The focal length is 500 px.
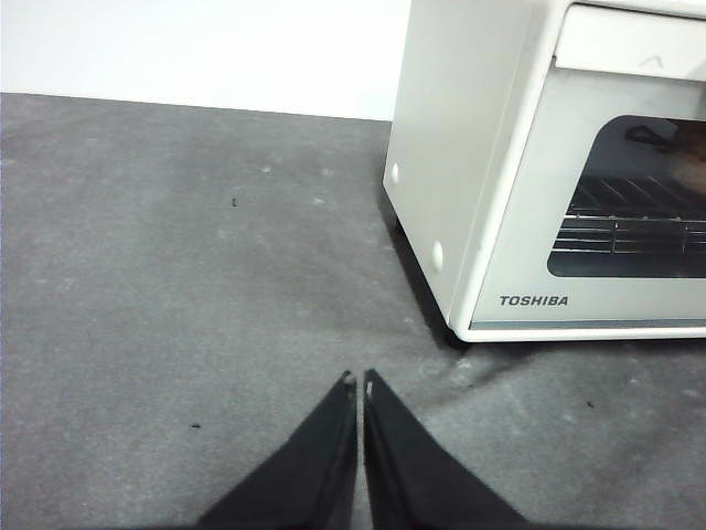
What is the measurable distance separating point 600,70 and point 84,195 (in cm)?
39.8

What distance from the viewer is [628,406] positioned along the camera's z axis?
29.2cm

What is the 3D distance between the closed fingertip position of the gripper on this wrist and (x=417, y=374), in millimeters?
177

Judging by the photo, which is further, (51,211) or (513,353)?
(51,211)

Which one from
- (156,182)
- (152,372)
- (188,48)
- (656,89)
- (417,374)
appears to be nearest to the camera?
(656,89)

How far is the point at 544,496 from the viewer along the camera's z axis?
0.236m

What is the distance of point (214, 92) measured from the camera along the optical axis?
0.657m

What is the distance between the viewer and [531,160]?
0.227 m

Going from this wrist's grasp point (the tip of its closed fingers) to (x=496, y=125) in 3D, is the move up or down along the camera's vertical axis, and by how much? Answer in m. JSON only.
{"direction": "up", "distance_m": 0.094}

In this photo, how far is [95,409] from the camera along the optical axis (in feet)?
0.812

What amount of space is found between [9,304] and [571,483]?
0.330 metres

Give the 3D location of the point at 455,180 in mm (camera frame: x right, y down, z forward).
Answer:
(53, -48, 282)

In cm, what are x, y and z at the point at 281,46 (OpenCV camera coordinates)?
(-10.1, -27.7, 63.7)

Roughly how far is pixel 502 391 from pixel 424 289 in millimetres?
103

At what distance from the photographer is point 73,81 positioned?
628 millimetres

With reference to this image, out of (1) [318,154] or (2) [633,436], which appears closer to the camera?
(2) [633,436]

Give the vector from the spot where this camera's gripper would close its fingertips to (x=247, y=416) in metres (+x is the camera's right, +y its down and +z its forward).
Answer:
(-0.059, 0.047, 0.131)

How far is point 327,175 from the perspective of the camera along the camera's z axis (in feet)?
1.726

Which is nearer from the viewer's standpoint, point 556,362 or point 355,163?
point 556,362

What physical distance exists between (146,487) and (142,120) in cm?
49.1

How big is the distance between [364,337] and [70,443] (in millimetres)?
165

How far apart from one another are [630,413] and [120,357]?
0.289 m

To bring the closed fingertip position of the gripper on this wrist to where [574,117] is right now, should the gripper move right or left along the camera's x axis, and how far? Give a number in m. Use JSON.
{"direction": "right", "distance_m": 0.091}

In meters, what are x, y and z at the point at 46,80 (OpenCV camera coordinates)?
(-0.390, -0.230, 0.623)

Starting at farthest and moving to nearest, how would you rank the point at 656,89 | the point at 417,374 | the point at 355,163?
1. the point at 355,163
2. the point at 417,374
3. the point at 656,89

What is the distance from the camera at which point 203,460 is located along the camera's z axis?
0.758ft

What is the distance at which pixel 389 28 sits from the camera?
64.1cm
